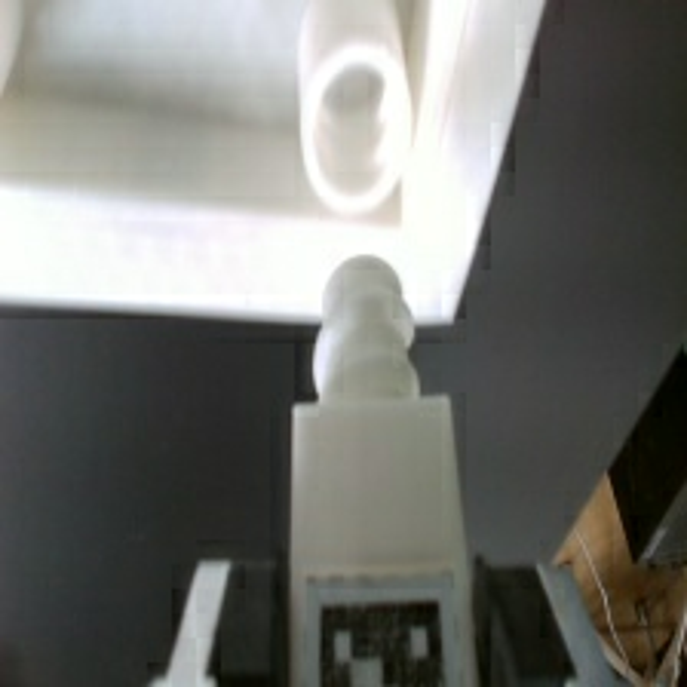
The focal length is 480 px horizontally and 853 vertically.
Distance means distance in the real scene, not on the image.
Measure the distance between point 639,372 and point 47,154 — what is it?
0.276 metres

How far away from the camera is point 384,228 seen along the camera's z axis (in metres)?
0.163

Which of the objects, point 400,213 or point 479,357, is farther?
point 479,357

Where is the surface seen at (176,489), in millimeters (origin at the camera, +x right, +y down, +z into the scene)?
(-95, 47, 269)

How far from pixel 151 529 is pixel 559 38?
0.252 m

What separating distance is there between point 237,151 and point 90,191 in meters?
0.044

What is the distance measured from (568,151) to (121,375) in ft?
0.660

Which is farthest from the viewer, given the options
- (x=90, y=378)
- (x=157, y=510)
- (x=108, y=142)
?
(x=157, y=510)

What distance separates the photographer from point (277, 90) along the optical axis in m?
0.165

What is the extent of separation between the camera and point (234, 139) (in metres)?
0.162

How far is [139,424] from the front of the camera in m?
0.241

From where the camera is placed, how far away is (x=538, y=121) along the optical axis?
184mm

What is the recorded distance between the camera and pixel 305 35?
0.490 feet

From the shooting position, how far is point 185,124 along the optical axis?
6.31 inches

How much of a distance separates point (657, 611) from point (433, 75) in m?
2.224

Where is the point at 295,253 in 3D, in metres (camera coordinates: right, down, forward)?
(-0.018, -0.016, 0.163)

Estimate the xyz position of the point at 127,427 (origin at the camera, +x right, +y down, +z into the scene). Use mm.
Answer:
(-110, 25, 241)

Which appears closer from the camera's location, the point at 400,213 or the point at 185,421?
the point at 400,213

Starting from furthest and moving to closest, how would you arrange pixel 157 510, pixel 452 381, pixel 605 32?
pixel 157 510 → pixel 452 381 → pixel 605 32

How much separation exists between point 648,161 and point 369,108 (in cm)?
12.3

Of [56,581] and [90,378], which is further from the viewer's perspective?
[56,581]

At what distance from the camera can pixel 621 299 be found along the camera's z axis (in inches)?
9.23

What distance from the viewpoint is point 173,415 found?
241 millimetres
